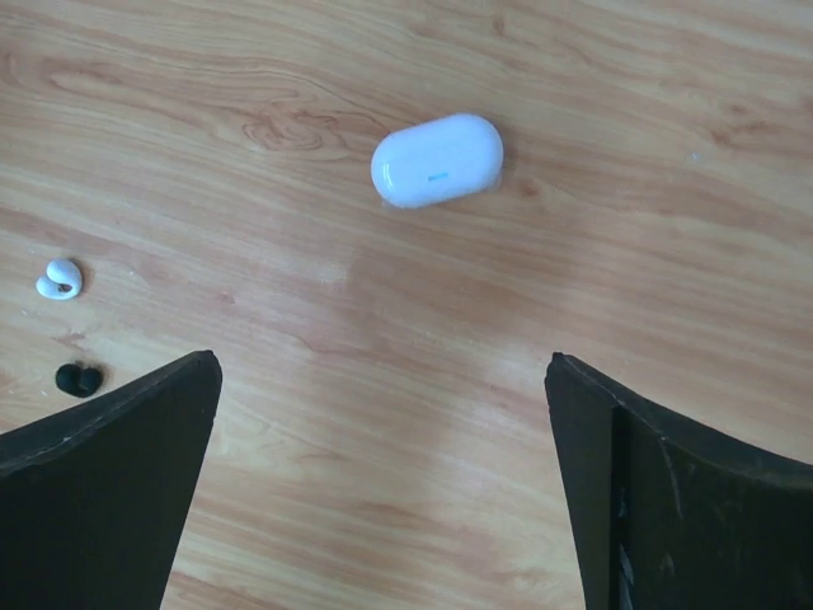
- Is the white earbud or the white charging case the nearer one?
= white charging case
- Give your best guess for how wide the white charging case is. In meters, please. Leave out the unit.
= 0.039
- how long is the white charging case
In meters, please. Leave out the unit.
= 0.067
